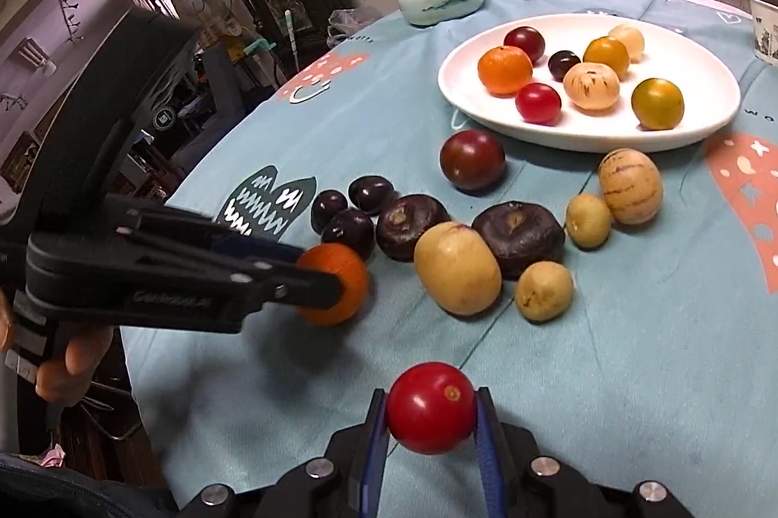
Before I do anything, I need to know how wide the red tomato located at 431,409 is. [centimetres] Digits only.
2.8
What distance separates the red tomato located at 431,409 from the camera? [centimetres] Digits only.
10.5
